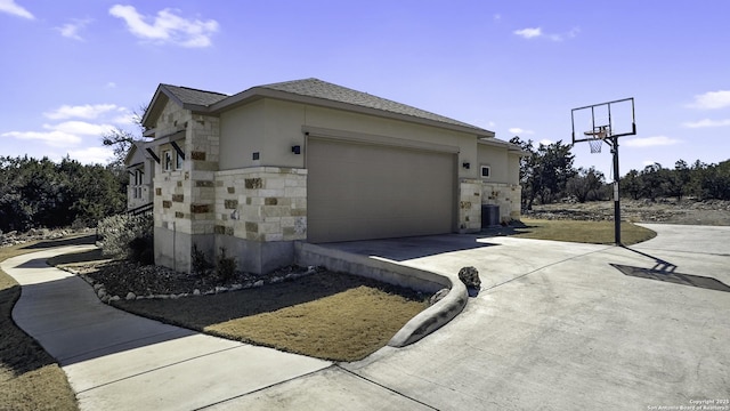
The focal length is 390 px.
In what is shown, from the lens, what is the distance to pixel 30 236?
2342cm

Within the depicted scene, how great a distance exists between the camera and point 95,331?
6367 millimetres

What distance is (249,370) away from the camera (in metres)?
4.27

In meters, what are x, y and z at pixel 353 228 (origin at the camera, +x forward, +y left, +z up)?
(11.48, 0.35, -0.68)

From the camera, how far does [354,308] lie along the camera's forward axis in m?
6.27

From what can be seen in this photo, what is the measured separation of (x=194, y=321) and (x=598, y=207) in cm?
3167

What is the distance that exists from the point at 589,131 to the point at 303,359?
40.6 feet

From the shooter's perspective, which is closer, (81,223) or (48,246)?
(48,246)

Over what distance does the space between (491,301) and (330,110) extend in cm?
683

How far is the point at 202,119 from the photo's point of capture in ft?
36.1

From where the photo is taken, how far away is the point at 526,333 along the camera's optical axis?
481cm

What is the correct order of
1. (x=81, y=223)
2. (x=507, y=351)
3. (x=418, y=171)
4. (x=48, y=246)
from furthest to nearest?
(x=81, y=223)
(x=48, y=246)
(x=418, y=171)
(x=507, y=351)

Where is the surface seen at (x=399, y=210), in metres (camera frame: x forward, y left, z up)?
(12.61, -1.11, -0.16)

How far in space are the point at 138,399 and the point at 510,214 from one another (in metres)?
18.1

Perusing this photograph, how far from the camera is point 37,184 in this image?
2612 centimetres

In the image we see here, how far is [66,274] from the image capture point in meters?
12.4

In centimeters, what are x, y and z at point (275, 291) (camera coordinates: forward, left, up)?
(802, 182, -175)

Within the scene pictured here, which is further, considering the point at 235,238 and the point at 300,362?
the point at 235,238

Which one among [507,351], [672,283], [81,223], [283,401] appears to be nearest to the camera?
[283,401]

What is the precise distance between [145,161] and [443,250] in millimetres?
17038

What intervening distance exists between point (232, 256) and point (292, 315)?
16.0 feet

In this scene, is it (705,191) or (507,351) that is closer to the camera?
(507,351)

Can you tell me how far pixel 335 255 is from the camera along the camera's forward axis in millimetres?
8688
